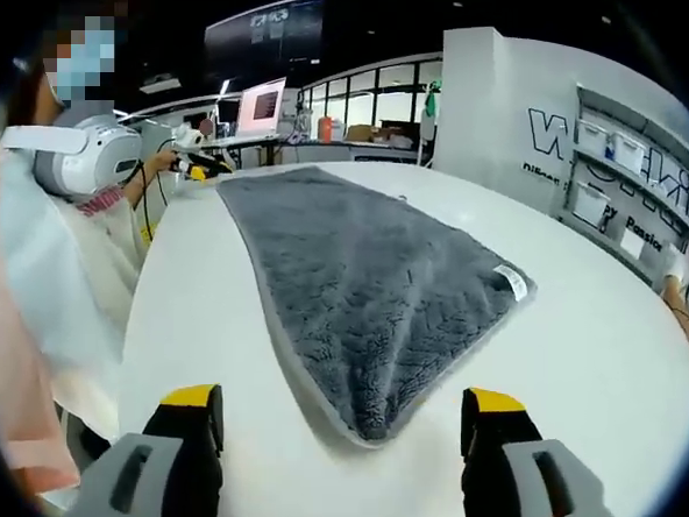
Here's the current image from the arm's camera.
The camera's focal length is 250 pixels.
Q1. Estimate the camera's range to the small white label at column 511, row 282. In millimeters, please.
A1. About 234 mm.

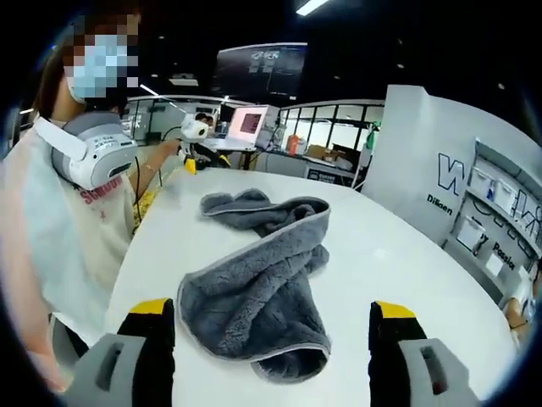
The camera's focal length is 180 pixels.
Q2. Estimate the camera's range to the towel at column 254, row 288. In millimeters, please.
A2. About 203 mm.

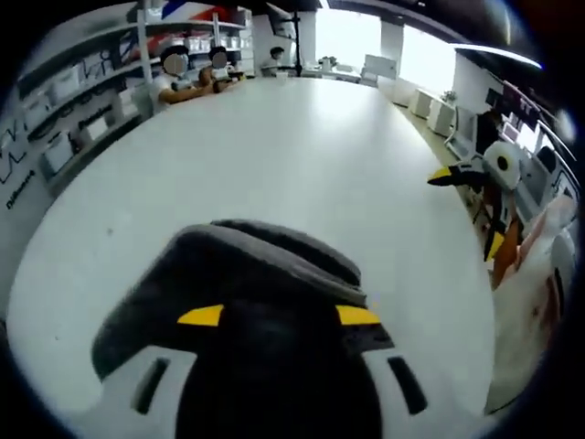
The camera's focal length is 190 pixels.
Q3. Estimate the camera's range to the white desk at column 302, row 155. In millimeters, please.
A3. About 343 mm.

